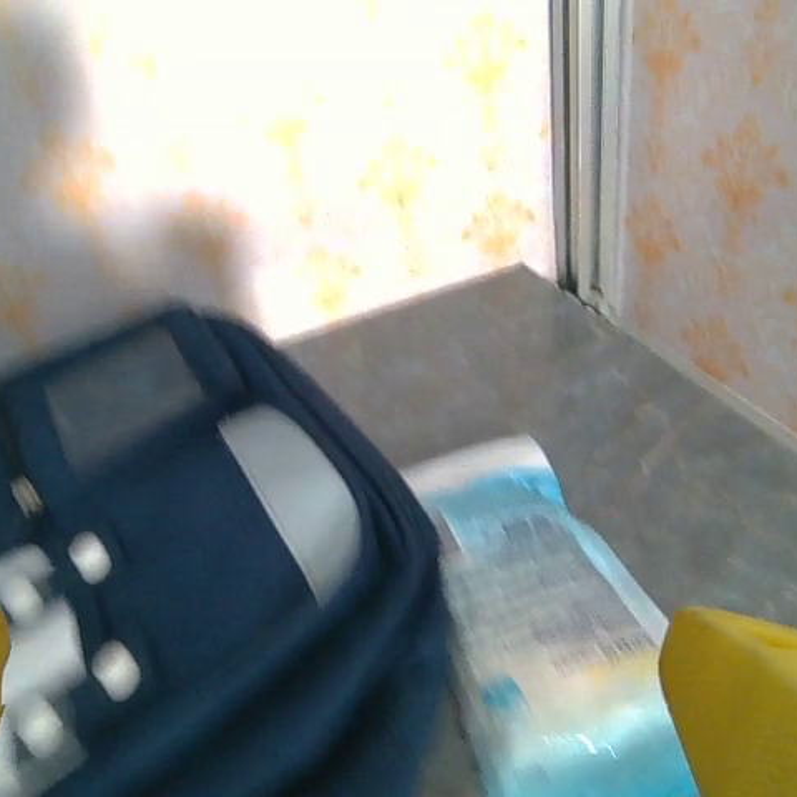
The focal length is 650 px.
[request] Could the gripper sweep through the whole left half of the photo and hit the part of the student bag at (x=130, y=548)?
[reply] yes
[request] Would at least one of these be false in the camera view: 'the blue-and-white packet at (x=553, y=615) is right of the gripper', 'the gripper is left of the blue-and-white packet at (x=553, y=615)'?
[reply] no
